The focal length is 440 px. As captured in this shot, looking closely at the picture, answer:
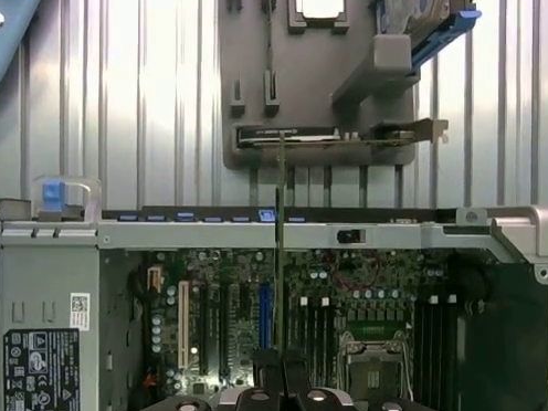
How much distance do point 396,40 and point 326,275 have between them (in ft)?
0.76

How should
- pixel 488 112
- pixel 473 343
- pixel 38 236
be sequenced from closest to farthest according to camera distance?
pixel 38 236
pixel 473 343
pixel 488 112

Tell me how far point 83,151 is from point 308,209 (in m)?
0.24

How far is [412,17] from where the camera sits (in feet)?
1.27

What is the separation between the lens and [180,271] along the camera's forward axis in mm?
438

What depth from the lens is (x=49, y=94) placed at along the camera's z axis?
44.6 cm

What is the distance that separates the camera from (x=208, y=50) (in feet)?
1.53

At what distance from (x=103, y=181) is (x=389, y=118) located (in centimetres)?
31.0

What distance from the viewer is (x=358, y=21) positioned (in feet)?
1.56

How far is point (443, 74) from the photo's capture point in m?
0.49

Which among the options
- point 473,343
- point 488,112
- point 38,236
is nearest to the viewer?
point 38,236

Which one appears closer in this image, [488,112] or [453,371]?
[453,371]

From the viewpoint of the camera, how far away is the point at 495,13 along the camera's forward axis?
50.2 centimetres

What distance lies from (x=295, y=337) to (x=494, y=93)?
1.152ft

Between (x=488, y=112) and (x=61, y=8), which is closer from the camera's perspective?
(x=61, y=8)

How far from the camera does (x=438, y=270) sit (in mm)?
460

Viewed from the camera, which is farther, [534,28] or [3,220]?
[534,28]

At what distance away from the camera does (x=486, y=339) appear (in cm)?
41.6

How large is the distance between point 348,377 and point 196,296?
0.18m

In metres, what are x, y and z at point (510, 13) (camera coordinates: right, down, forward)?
(0.267, -0.216, 0.504)

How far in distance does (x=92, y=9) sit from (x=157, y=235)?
11.82 inches

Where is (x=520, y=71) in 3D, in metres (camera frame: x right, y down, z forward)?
(0.280, -0.152, 0.505)

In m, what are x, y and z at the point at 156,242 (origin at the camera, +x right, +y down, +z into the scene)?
(-0.079, 0.025, 0.289)
